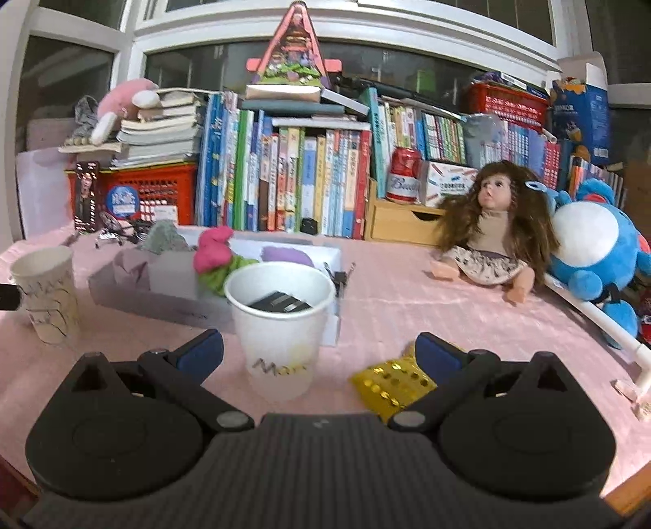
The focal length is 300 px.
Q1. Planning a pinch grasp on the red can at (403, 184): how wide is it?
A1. about 62 mm

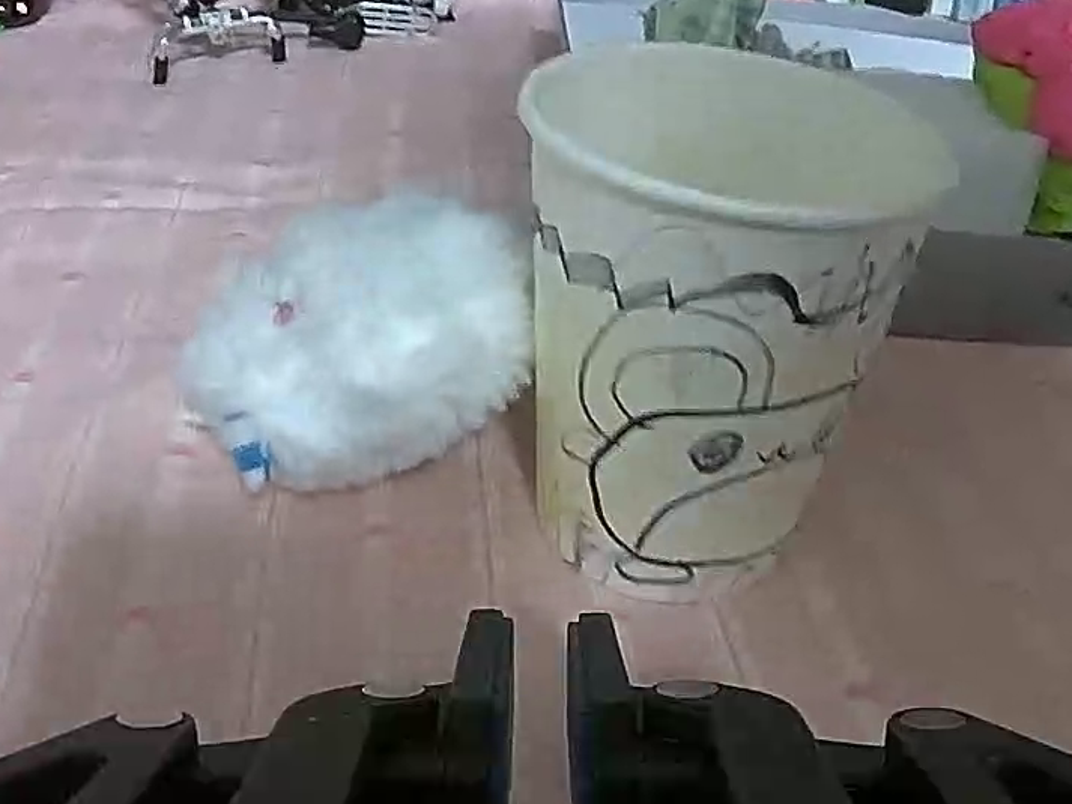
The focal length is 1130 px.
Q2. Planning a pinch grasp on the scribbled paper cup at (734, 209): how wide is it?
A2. about 60 mm

